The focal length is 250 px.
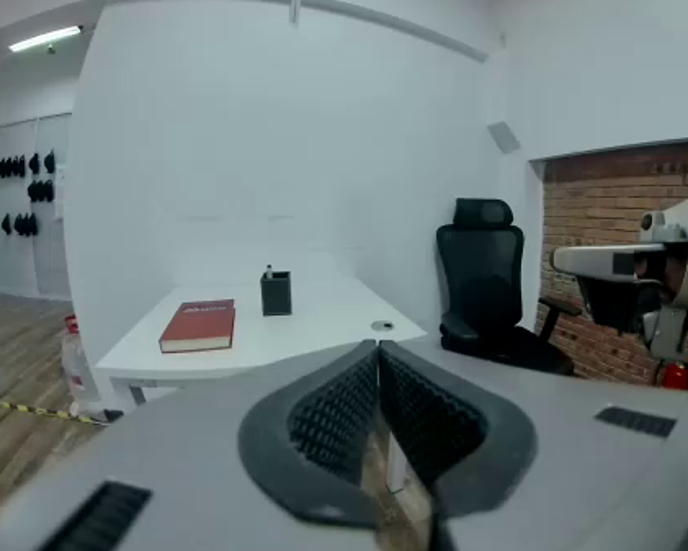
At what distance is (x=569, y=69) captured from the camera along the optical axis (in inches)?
27.21

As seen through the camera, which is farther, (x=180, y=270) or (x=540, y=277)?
(x=540, y=277)

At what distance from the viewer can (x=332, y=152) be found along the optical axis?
3.270ft

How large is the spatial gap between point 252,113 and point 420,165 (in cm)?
84.0

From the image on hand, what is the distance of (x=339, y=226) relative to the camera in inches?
42.84

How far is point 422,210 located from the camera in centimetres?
119.0

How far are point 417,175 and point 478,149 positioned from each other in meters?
0.49

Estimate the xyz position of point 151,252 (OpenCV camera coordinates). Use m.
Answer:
(-0.790, -0.060, 0.896)

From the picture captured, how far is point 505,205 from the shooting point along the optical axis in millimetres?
1121

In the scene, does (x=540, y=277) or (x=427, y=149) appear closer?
(x=427, y=149)

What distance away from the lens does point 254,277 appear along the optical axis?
1.04m

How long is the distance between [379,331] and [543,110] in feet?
4.97

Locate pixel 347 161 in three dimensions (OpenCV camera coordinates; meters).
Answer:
(0.007, -0.509, 1.022)

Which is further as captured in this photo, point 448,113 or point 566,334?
point 566,334

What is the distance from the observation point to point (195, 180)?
2.873ft

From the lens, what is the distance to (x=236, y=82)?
802 millimetres

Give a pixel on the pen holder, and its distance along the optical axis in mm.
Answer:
[276, 293], 751 mm

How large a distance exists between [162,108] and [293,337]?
3.355ft
